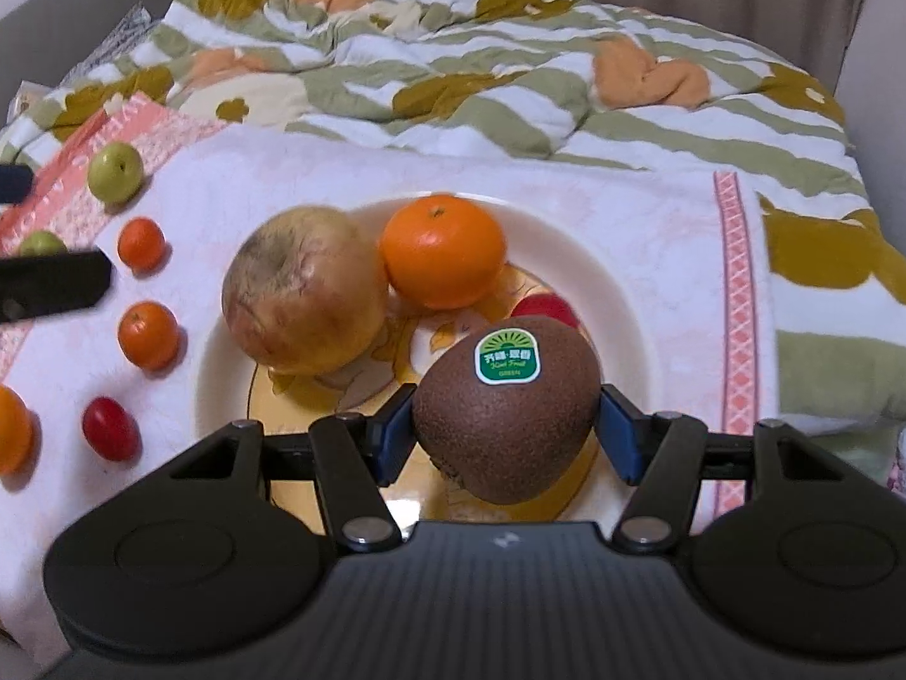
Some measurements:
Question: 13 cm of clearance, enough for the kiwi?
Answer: yep

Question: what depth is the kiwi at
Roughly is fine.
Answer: 11 cm

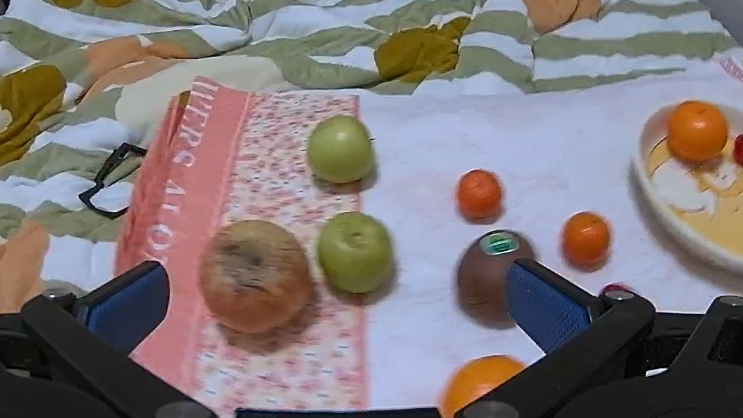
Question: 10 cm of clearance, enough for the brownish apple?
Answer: yep

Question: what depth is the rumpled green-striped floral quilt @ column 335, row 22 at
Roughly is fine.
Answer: 99 cm

